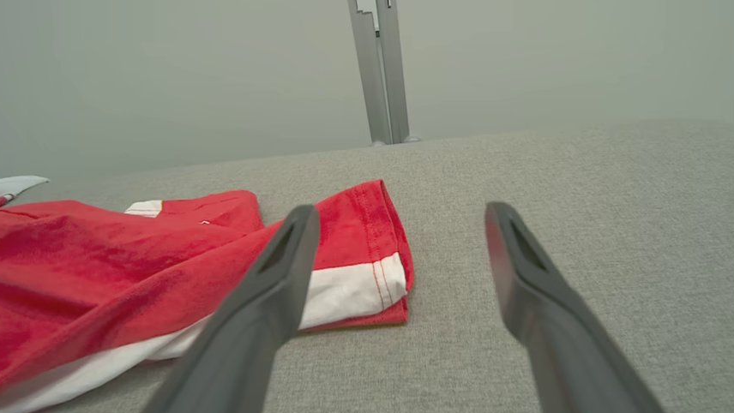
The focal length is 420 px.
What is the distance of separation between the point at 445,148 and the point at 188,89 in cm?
52.9

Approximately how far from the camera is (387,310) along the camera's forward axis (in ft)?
0.810

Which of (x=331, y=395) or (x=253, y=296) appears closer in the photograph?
(x=253, y=296)

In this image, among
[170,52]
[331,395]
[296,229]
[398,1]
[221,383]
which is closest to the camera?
[221,383]

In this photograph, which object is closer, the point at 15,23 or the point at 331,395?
the point at 331,395

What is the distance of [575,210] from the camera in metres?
0.317

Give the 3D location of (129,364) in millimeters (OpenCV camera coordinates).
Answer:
(-126, 84, 234)

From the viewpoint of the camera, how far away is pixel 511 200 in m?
0.337

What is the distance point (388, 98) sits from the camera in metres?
0.752

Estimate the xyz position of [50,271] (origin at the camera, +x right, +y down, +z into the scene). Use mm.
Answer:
(-187, 38, 257)

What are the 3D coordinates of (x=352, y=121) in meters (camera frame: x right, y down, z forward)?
(-0.024, -0.157, 0.773)

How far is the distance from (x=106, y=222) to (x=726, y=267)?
1.280ft

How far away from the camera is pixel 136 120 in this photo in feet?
2.625

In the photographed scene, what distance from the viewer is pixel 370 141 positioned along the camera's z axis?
794 mm

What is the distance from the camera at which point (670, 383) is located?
0.201 meters

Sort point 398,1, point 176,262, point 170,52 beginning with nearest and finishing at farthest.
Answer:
point 176,262, point 398,1, point 170,52

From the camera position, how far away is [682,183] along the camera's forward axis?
0.332 m

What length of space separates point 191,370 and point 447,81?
0.725m

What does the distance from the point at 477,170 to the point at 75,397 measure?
33.3 centimetres

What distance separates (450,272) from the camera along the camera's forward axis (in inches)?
10.96

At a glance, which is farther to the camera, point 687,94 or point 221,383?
point 687,94

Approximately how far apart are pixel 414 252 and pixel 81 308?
20.3 cm

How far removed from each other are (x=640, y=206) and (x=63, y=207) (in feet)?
1.355
